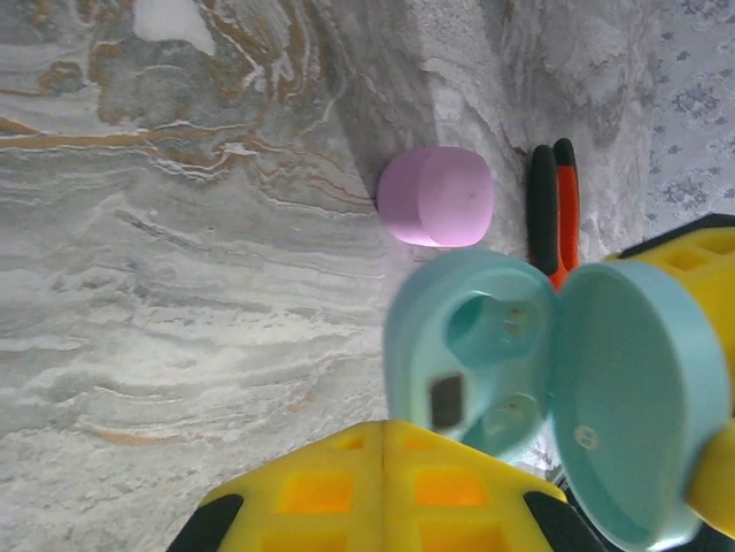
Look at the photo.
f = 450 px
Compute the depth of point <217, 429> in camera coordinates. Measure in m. It's roughly 0.141 meters from the lens.
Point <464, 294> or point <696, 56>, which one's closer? Point <464, 294>.
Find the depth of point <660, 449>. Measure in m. Depth: 0.075 meters.
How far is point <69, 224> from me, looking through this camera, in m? Close to 0.105 meters.
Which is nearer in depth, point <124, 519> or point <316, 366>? Point <124, 519>, by the look of it.
